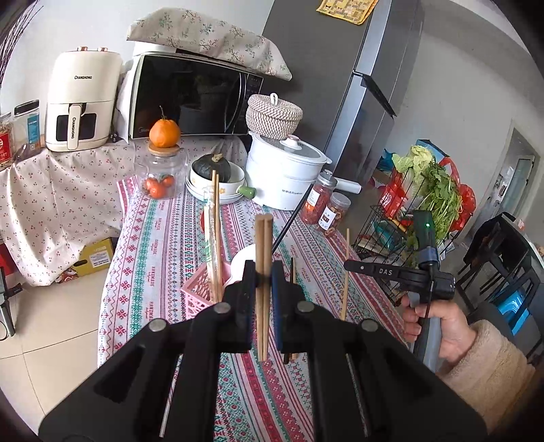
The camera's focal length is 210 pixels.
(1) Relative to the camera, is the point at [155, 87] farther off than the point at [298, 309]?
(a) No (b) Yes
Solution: (b) Yes
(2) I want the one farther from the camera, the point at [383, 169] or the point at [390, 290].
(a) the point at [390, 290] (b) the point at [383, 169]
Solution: (b) the point at [383, 169]
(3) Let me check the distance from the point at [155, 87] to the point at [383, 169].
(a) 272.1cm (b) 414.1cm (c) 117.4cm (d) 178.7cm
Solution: (a) 272.1cm
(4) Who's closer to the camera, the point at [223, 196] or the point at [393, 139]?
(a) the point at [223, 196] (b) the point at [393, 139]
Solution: (a) the point at [223, 196]
